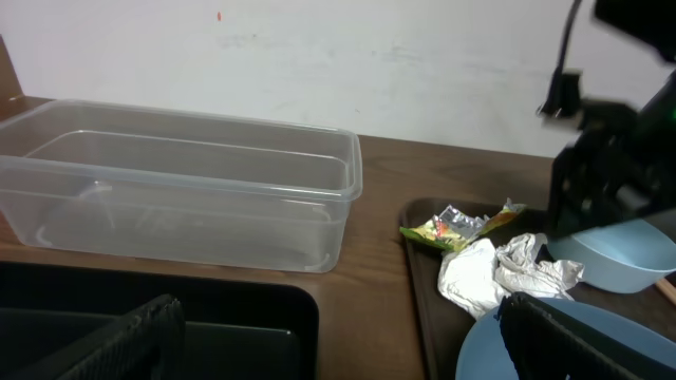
<question>Should the camera swing right or left to bring the white tissue at (484, 272) toward the centre of the view?</question>
<answer>Right</answer>
<question>If the white tissue at (484, 272) swapped spots with whatever lies at the centre of the frame, would the white tissue at (484, 272) head left or right?</question>
<answer>Left</answer>
<question>If a marble started at the small light-blue bowl at (625, 252) and rolled straight toward the left edge of the photo, would it cross the photo's centre line?</question>
<answer>Yes</answer>
